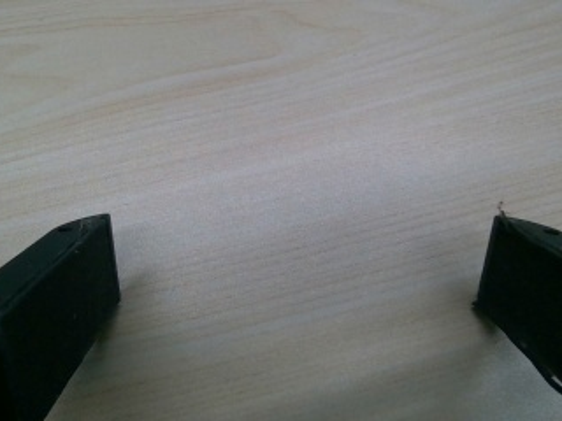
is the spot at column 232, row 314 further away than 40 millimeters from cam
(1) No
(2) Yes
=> (2) Yes
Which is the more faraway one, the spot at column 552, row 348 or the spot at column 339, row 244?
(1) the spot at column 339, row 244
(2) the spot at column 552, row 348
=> (1) the spot at column 339, row 244
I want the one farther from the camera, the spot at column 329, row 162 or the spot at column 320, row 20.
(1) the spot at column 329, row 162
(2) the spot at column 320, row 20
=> (2) the spot at column 320, row 20
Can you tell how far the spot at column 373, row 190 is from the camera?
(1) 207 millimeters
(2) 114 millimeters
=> (2) 114 millimeters
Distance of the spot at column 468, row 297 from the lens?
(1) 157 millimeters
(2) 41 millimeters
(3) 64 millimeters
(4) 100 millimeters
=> (4) 100 millimeters
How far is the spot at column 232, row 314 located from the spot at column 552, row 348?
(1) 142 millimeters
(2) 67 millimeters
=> (2) 67 millimeters
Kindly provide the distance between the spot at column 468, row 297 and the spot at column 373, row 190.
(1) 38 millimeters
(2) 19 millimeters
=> (1) 38 millimeters
